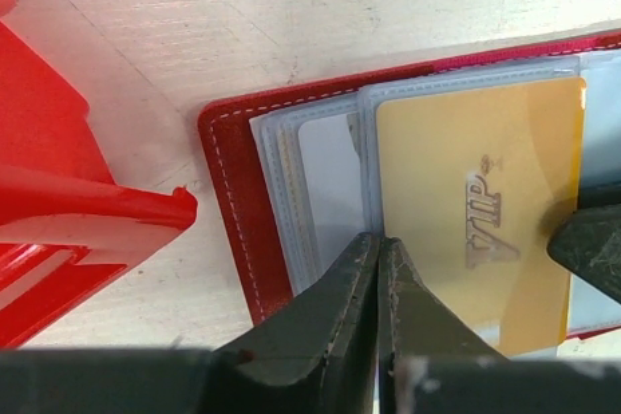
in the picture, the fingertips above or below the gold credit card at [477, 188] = below
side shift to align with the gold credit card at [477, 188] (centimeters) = right: 2.6
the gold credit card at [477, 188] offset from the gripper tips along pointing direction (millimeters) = 15
